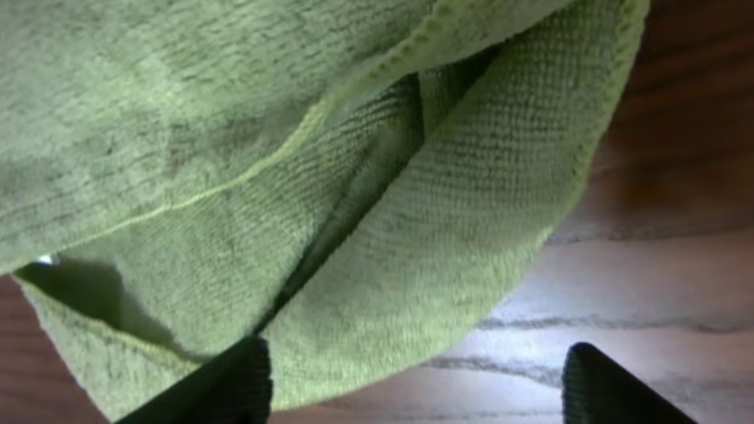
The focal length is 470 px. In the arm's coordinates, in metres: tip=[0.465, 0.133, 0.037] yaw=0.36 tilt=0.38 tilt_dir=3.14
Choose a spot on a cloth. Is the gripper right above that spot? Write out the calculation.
Cloth: pixel (282, 127)
Where the gripper would land: (451, 314)
Error right in the image ≈ -0.050 m
Error up in the image ≈ 0.043 m
Image right, in the arm's axes = (cos(yaw), sin(yaw)) = (cos(0.36), sin(0.36)) = (0.936, 0.352)
Image up, in the arm's axes = (-sin(yaw), cos(yaw)) = (-0.352, 0.936)
Move = error right × image right + error up × image up = -0.050 × (0.936, 0.352) + 0.043 × (-0.352, 0.936) = (-0.062, 0.023) m
Target = tip + move = (0.465, 0.133) + (-0.062, 0.023) = (0.403, 0.156) m
Distance to move = √((-0.062)² + 0.023²) = 0.066 m
Lined up (within 0.02 m)? 0.066 ≥ 0.02, so no
